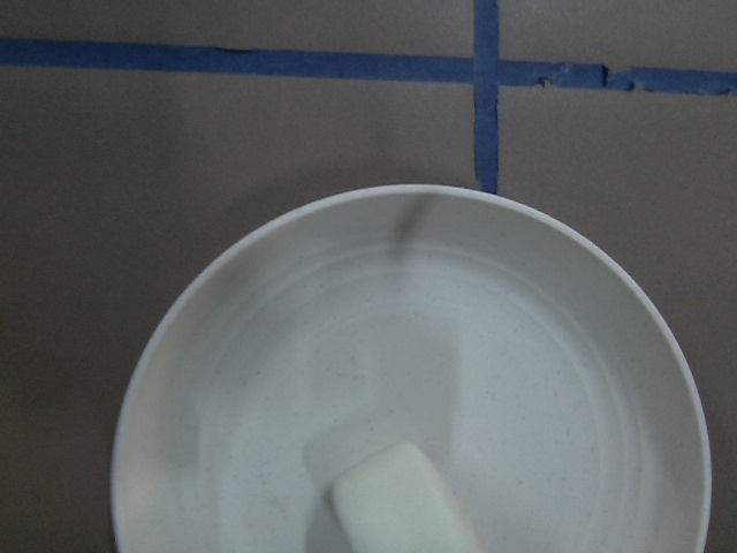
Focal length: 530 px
How far are the point at (701, 332) and the point at (618, 414) from each other? Use inches. No need to be exact. Tell me briefly.
About 2 inches apart.
distance from camera to the point at (166, 166)? Use inches. No need to be exact. Tell me briefly.
I'd estimate 8 inches.
What's the z-distance of the point at (30, 351) from the camera? Use inches. No need to be exact. Tell me briefly.
Approximately 8 inches.
